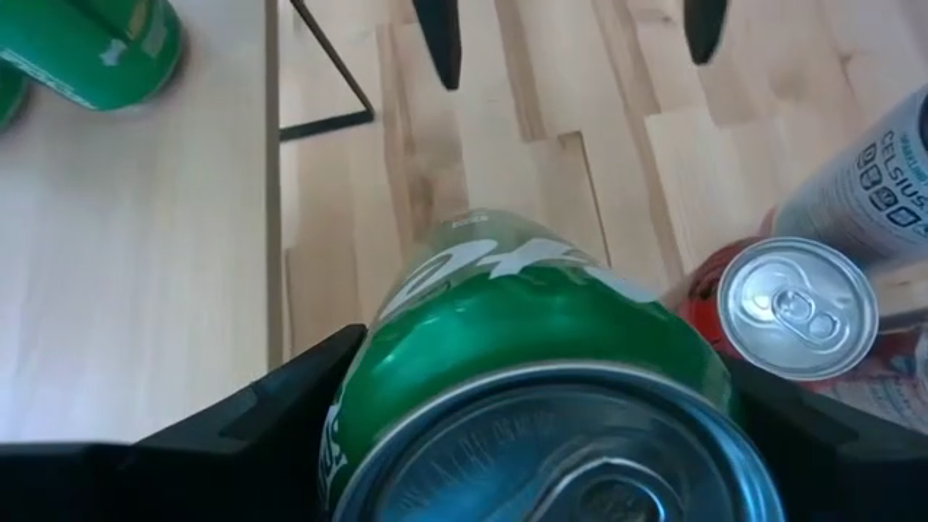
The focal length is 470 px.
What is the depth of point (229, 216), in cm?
20.0
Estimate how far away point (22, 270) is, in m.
0.212
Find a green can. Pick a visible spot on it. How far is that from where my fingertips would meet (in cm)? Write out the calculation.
Where the fingertips would meet: at (511, 348), depth ≈ 11.0 cm
Green can: at (537, 393), depth ≈ 6.0 cm
Ahead = object depth − fingertip depth = 6.0 − 11.0 = -5.0 cm
Right of the fingertips ≈ -0.1 cm
Down from the fingertips ≈ -0.3 cm
Straight-line distance = √(ahead² + right² + down²) = √((-5.0)² + (-0.1)² + (-0.3)²) = 5.0 cm
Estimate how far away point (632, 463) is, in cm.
6.2
